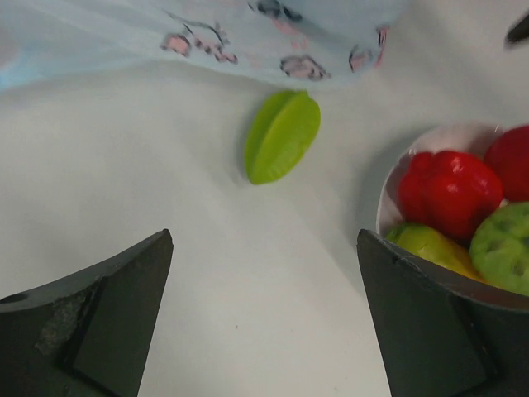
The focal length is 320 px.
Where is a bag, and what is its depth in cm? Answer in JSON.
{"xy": [289, 43], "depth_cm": 30.5}
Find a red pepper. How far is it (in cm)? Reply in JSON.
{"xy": [449, 190], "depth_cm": 25.3}
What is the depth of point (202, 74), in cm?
31.6
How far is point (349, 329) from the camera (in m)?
0.330
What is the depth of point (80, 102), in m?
0.298
